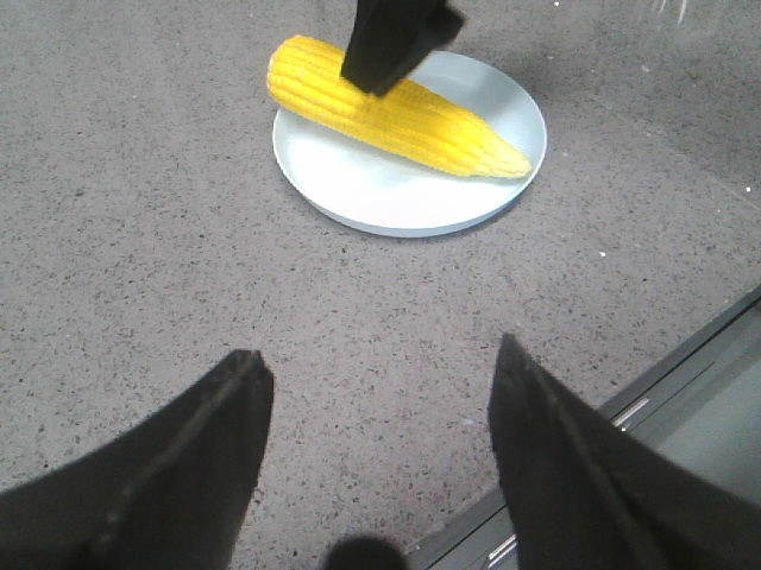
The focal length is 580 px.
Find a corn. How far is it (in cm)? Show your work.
Position in the image: (416, 119)
Edge pixels: (270, 60), (526, 173)
Size in pixels = √((526 - 270)² + (173 - 60)²) = 280 px
Physical size ≈ 18.0 cm
Depth = focal length × physical size / size in pixels = 580 × 18.0 / 280 = 37.3 cm
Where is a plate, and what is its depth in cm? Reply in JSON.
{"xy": [358, 190], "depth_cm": 37.8}
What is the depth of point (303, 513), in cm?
26.2
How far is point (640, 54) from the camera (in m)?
0.47
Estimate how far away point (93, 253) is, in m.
0.36
